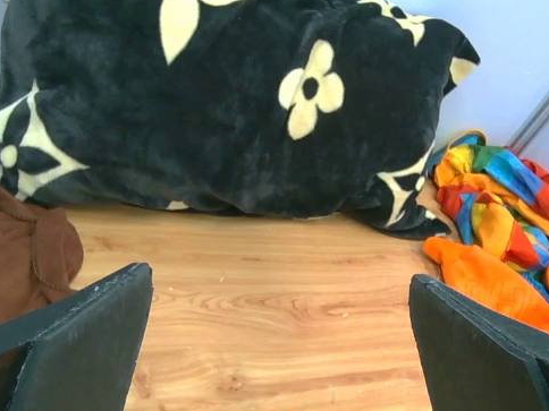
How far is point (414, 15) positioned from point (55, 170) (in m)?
0.592

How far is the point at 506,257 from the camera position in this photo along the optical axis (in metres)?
0.703

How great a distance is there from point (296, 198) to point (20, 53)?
0.360 m

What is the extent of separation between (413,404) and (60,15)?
565mm

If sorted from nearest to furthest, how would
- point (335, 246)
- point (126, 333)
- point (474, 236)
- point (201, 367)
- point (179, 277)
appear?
point (126, 333), point (201, 367), point (179, 277), point (335, 246), point (474, 236)

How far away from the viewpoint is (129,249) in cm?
53.0

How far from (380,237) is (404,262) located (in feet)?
0.182

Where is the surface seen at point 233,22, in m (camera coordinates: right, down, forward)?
(-0.045, -0.202, 0.495)

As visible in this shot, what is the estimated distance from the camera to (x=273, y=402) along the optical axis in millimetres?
445

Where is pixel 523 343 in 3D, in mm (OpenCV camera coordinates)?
(49, 27, 84)

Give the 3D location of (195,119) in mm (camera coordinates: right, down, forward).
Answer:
(-87, -95, 493)

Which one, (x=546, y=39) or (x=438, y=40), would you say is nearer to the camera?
(x=438, y=40)

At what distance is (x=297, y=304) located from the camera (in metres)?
0.552

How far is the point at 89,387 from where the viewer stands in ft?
0.333

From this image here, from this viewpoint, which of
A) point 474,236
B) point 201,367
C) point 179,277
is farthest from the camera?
point 474,236

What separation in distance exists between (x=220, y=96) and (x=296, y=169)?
13.9 cm

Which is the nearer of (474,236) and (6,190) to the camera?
(6,190)

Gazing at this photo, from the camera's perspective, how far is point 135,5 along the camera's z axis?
0.462m

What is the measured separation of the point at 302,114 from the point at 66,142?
265 millimetres

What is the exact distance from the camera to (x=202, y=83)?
48.7cm

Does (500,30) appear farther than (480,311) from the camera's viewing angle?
Yes

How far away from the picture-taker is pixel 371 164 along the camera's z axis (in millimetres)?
621

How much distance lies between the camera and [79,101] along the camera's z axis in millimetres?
455
